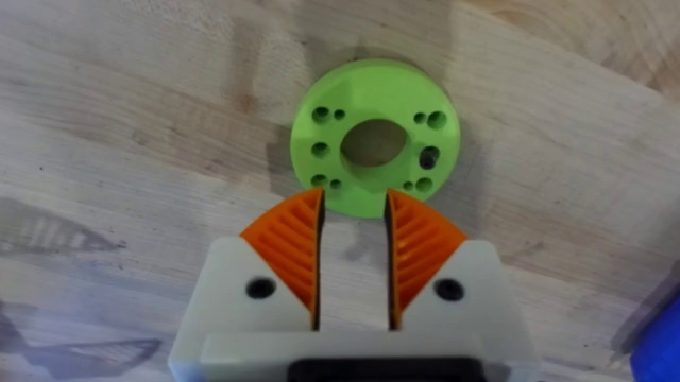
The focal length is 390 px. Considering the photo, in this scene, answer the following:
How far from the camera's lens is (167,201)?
0.798 ft

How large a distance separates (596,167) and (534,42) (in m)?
0.097

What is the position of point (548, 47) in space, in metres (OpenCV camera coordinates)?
(0.109, -0.074, 0.207)

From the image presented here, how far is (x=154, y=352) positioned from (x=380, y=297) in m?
0.195

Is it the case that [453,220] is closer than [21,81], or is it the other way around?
[21,81]

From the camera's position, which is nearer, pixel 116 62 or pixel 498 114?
pixel 116 62

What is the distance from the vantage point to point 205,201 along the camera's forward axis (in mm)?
245

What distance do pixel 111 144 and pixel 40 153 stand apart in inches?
1.61

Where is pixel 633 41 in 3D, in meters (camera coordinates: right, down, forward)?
(0.155, -0.077, 0.208)

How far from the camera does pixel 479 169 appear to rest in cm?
24.2

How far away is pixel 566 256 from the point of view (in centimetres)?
28.4

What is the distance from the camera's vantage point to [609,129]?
0.234 m

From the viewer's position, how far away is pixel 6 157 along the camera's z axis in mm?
222

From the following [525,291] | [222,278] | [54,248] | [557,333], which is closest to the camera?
[222,278]

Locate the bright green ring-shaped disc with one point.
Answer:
(374, 139)

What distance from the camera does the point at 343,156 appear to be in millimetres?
221

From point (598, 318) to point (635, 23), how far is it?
0.237 m

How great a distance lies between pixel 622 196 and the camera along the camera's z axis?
26.0cm
